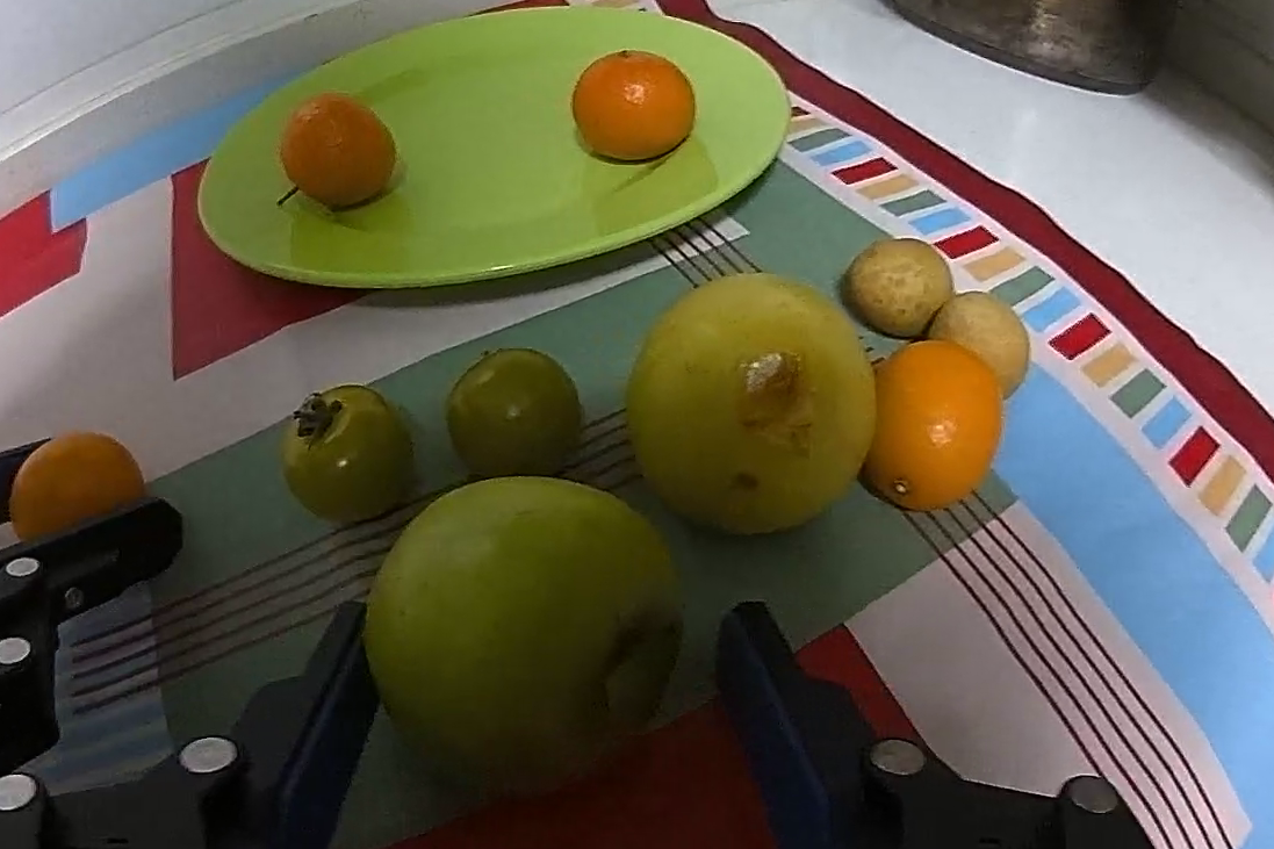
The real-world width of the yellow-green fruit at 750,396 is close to 4.5 centimeters.
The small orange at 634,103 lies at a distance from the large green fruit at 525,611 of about 17.7 centimeters.
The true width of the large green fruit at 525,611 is 4.5 centimeters.
